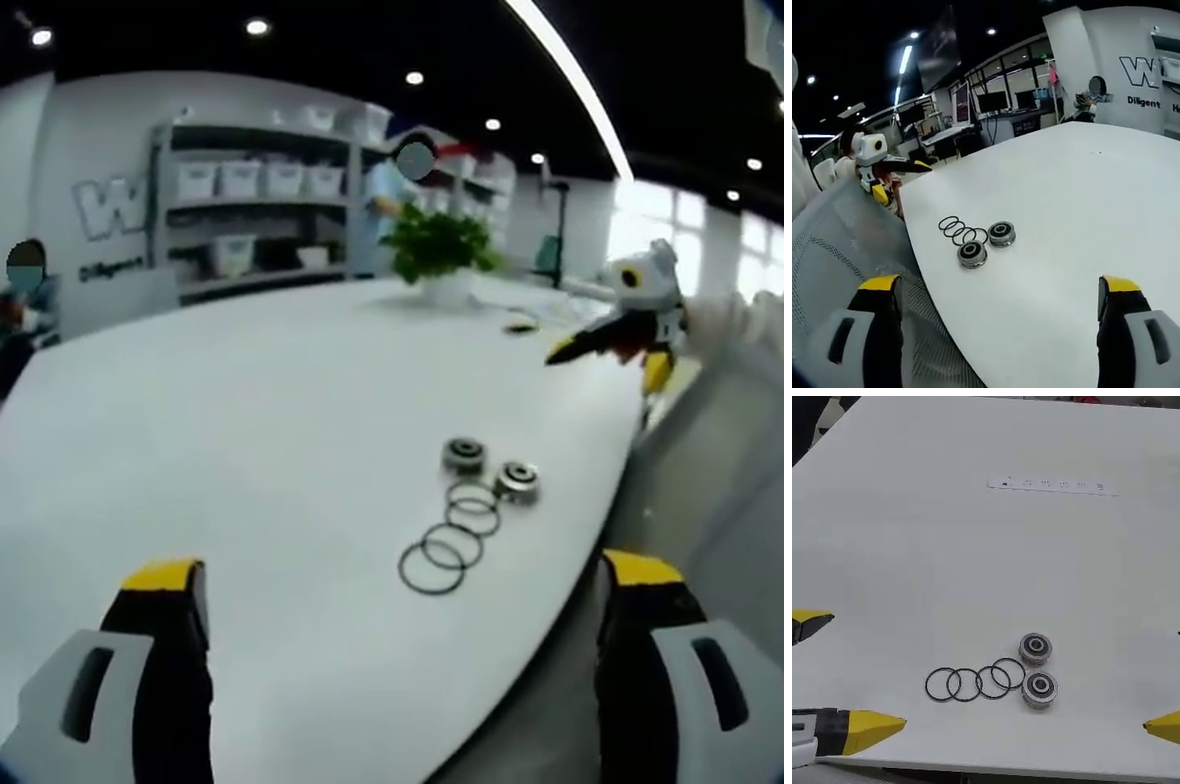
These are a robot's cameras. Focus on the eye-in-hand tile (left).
Q: Report the depth value at the wheels at pixel (519, 479). Answer in a sentence.
A: The camera sees the wheels at pixel (519, 479) at a depth of 27.0 centimeters.
Q: Please give distance of the wheels at pixel (519, 479) from the potted plant at pixel (434, 250). Answer in a sentence.
A: The distance from the wheels at pixel (519, 479) to the potted plant at pixel (434, 250) is 77.6 centimeters.
Q: State how much farther from the camera the potted plant at pixel (434, 250) is than point (465, 588). Answer in a sentence.
A: In this image, the potted plant at pixel (434, 250) is behind point (465, 588) by roughly 70.1 centimeters.
Q: Which one is closer up, point (185, 566) or point (674, 469)? Answer in a sentence.
A: Between point (185, 566) and point (674, 469), the one closer to the camera is point (185, 566).
